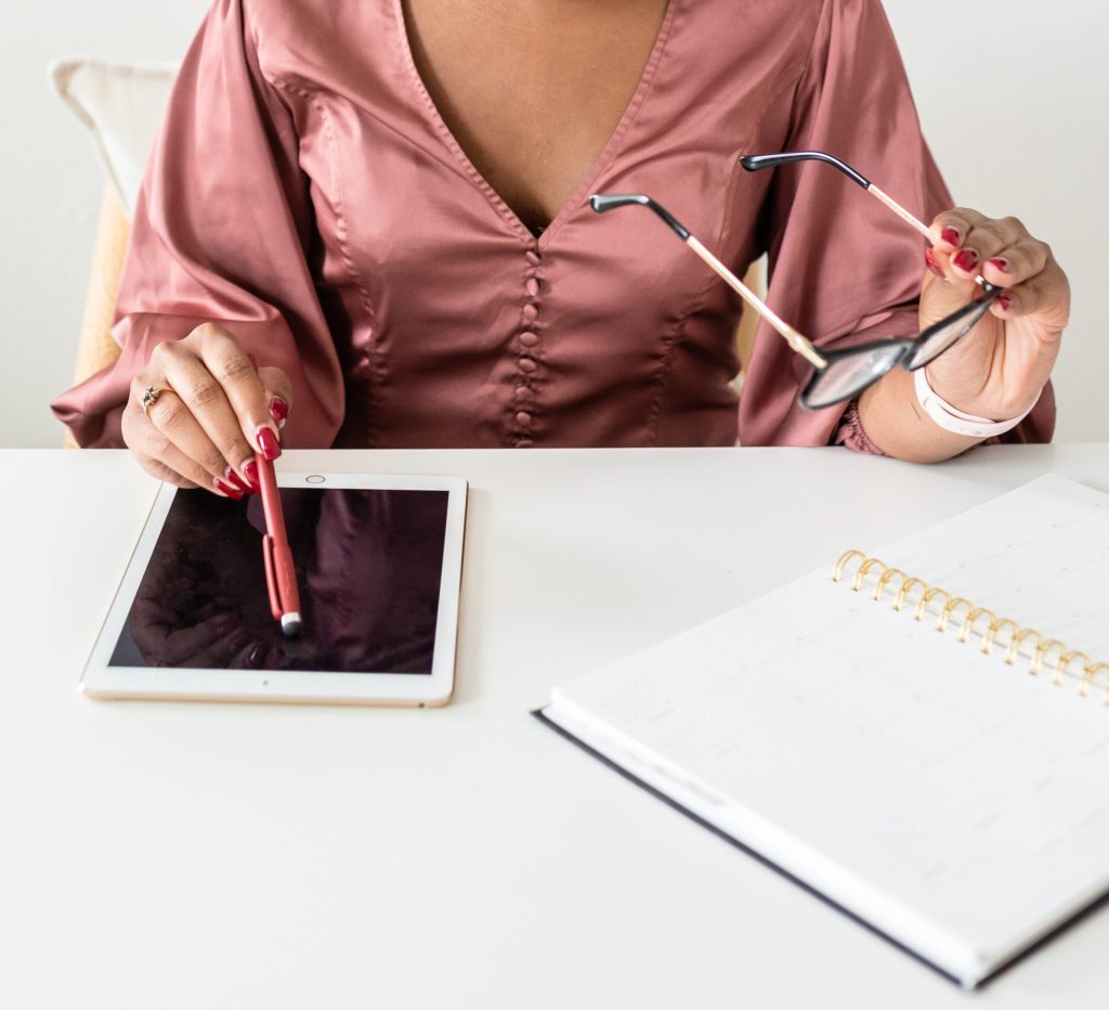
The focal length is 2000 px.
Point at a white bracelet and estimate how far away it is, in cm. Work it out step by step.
Location: (957, 415)
Edge pixels: (916, 397), (1009, 429)
Size in pixels = √((1009 - 916)² + (429 - 397)²) = 98 px
True size ≈ 5.5 cm
Distance from the camera = focal length × true size / size in pixels = 2000 × 5.5 / 98 = 112.2 cm
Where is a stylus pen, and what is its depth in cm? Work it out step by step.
Location: (278, 555)
Edge pixels: (261, 453), (289, 637)
Size in pixels = √((289 - 261)² + (637 - 453)²) = 186 px
True size ≈ 9.1 cm
Distance from the camera = focal length × true size / size in pixels = 2000 × 9.1 / 186 = 97.8 cm
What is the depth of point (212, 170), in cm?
123.9
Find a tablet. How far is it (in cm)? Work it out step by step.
Location: (340, 588)
Edge pixels: (101, 629), (460, 568)
Size in pixels = √((460 - 101)² + (629 - 568)²) = 364 px
True size ≈ 18.1 cm
Distance from the camera = focal length × true size / size in pixels = 2000 × 18.1 / 364 = 99.5 cm
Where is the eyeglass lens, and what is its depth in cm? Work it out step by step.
Location: (850, 374)
Edge pixels: (801, 402), (904, 346)
Size in pixels = √((904 - 801)² + (402 - 346)²) = 117 px
True size ≈ 5.4 cm
Distance from the camera = focal length × true size / size in pixels = 2000 × 5.4 / 117 = 92.3 cm
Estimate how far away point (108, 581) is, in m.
1.022
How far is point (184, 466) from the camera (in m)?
1.064
